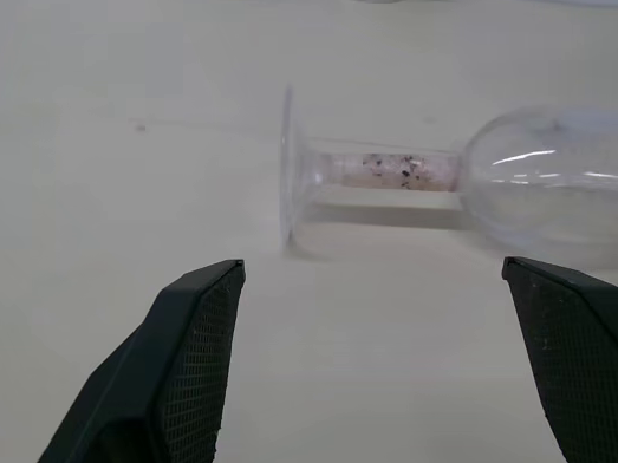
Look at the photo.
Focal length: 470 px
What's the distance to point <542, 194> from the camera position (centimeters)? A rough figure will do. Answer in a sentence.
I'd say 20 cm.

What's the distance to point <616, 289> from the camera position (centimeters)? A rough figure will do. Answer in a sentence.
I'd say 7 cm.

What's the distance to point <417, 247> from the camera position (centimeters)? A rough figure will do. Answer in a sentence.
I'd say 22 cm.

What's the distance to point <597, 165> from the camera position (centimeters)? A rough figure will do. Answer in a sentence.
I'd say 19 cm.

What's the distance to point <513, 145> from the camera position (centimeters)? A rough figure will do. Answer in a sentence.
I'd say 20 cm.

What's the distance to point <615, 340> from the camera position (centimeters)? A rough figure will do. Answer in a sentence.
I'd say 6 cm.

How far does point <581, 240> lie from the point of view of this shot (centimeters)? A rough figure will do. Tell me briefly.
About 22 cm from the camera.

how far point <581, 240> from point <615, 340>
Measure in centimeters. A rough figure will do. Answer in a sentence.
They're about 18 cm apart.

